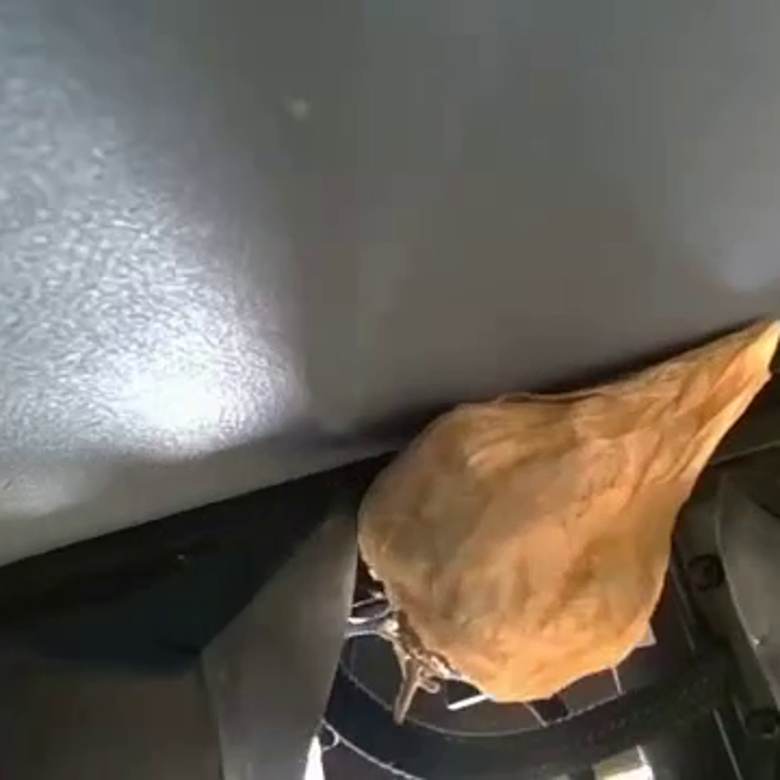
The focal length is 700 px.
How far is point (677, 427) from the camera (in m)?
0.106
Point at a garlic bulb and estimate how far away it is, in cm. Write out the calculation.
Pixel: (525, 531)
Edges: (554, 394), (626, 655)
Span in the image = √((626 − 554)² + (655 − 394)²) = 271 px
True span ≈ 4.0 cm
Distance = focal length × true span ÷ span in the image = 700 × 4.0 ÷ 271 = 10.3 cm
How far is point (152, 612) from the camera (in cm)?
6.4
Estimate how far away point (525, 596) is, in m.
0.097
